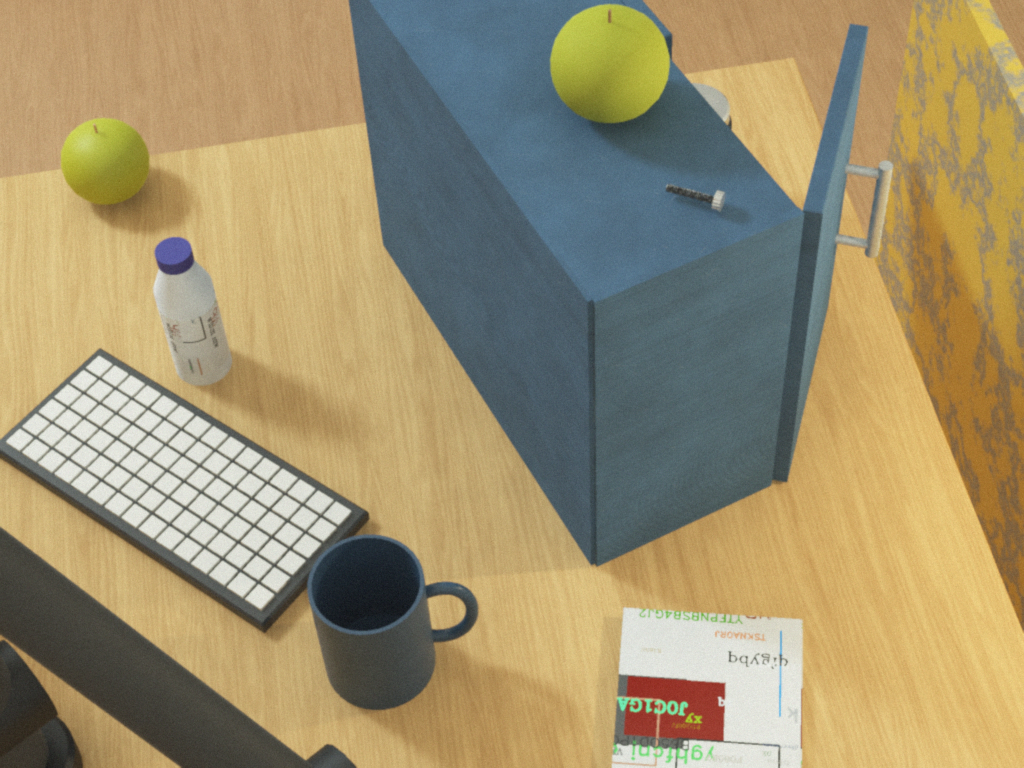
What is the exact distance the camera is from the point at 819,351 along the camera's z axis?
1.60 meters

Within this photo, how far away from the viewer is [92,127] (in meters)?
1.70

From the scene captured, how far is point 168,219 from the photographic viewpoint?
5.651 feet

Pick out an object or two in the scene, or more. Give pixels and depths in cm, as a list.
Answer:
- bottle (190,314): 152.7 cm
- bolt (700,196): 126.0 cm

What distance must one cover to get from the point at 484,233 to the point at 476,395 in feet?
0.78

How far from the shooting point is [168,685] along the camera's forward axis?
45.60 inches

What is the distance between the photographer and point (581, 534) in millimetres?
1461

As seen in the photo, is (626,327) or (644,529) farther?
(644,529)

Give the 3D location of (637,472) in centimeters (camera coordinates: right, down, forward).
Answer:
(9.4, 6.6, 139.7)

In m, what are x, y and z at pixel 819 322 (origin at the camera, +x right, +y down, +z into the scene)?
(0.251, -0.050, 1.519)

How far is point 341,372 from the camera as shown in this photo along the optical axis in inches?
63.10

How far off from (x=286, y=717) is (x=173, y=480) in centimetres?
23.5

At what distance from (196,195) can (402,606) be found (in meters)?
0.51

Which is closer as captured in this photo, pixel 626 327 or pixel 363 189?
pixel 626 327

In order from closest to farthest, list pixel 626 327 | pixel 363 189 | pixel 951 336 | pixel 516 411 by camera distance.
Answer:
pixel 626 327 < pixel 516 411 < pixel 363 189 < pixel 951 336

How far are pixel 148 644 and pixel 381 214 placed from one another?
591 millimetres

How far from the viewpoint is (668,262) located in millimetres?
1237

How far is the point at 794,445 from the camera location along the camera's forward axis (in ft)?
4.95
